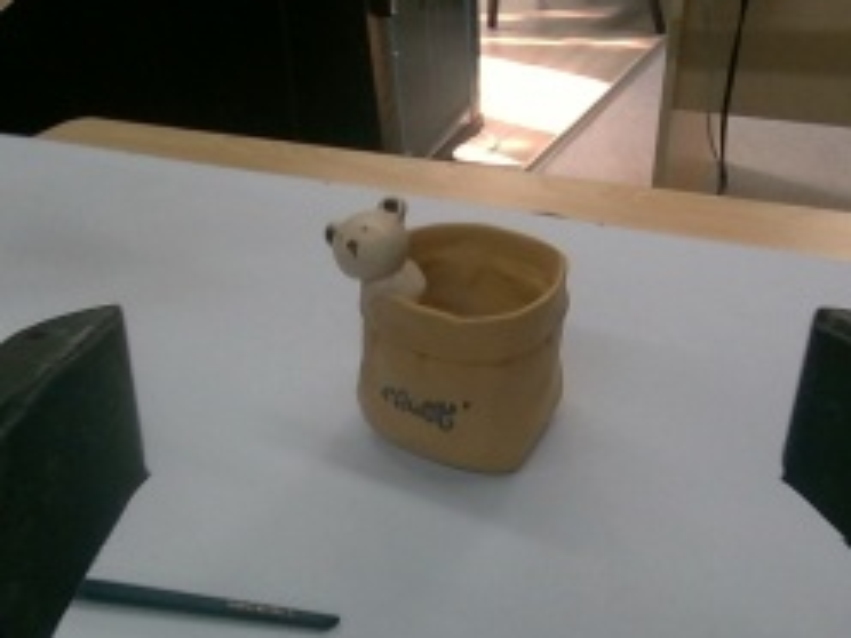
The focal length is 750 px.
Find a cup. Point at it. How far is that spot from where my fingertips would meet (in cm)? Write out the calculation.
Where the fingertips would meet: pixel (482, 409), depth ≈ 11.2 cm
Cup: pixel (464, 351), depth ≈ 26.2 cm
Forward = object depth - fingertip depth = 26.2 - 11.2 = 15.0 cm
Right of the fingertips ≈ 0.6 cm
Down from the fingertips ≈ -1.1 cm
Distance = √(forward² + right² + down²) = √(15.0² + 0.6² + (-1.1)²) = 15.1 cm
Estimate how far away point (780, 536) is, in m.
0.263
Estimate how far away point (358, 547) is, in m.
0.278
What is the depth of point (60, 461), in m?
0.078
